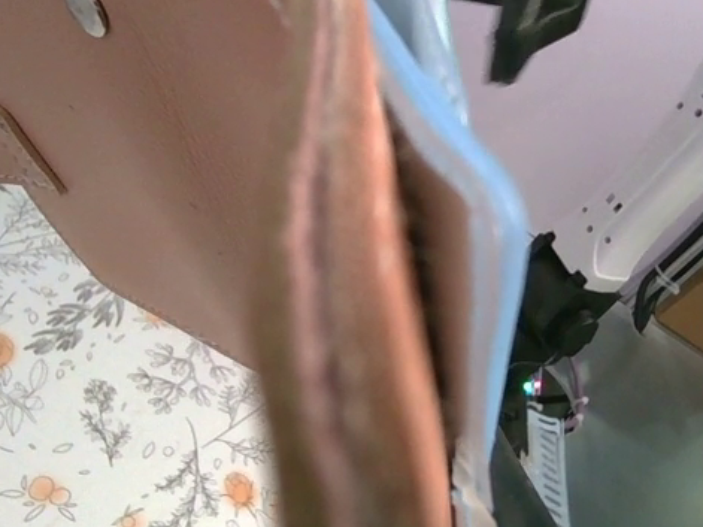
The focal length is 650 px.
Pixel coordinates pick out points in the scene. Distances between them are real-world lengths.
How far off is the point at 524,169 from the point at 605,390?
11.99 inches

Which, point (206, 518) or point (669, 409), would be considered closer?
point (206, 518)

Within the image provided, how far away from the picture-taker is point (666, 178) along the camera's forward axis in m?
0.454

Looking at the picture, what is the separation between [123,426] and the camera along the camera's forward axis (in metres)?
0.401

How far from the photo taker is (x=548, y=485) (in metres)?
0.549

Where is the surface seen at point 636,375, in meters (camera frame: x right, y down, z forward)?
(0.354, 0.140, 0.774)

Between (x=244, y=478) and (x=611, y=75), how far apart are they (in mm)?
621

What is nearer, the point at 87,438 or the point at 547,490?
the point at 87,438

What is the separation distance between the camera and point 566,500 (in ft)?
1.808

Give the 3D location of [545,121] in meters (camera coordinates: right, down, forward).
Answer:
(0.248, -0.181, 0.796)

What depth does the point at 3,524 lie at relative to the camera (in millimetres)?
336

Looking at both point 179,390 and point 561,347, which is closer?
point 179,390

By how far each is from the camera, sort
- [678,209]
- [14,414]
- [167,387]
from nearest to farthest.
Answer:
1. [14,414]
2. [167,387]
3. [678,209]

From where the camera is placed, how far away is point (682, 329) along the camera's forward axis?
911 millimetres

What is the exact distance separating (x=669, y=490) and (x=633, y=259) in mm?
294

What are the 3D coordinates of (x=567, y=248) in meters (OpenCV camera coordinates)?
(0.181, -0.012, 0.523)

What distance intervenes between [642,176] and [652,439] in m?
0.359

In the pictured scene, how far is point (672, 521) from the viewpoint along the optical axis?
1.988 ft

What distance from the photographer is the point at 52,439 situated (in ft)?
1.230

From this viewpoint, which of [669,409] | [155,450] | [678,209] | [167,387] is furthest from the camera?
[669,409]

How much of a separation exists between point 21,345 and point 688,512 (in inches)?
24.27

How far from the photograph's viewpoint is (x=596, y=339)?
30.62 inches

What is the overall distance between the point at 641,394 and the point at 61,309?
2.052ft
